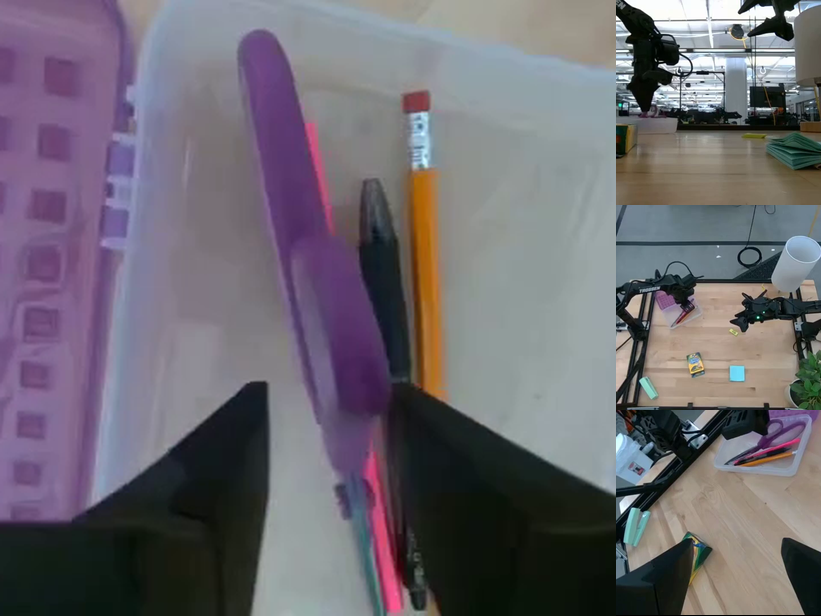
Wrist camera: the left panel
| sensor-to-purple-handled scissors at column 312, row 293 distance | 9.3 centimetres |
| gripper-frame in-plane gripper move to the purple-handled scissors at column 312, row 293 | 0.5 centimetres left, then 2.7 centimetres up |
